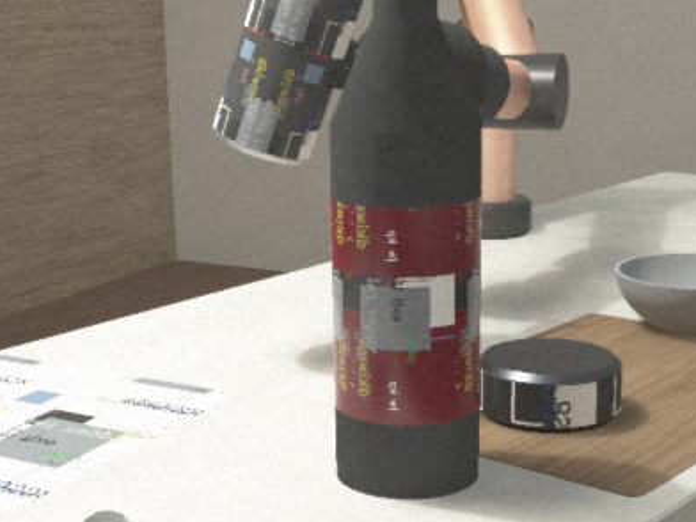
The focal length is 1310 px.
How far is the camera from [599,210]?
1434 mm

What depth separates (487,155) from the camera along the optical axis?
1289 millimetres

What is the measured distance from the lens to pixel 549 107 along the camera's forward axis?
1.05 m

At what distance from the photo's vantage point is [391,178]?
62.9 centimetres

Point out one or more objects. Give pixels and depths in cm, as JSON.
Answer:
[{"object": "can", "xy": [549, 386], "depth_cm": 74.3}, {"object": "bottle", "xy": [405, 228], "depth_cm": 63.3}]

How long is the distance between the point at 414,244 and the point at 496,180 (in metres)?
0.67

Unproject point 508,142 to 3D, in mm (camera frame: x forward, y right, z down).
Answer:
(1290, 155, -114)

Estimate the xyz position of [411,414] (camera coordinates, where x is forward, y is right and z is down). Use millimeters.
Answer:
(653, 31, 77)

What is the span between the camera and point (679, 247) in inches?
48.86

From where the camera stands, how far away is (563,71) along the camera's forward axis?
3.530 feet

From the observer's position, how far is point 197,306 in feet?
3.47

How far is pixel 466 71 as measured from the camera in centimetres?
93.5
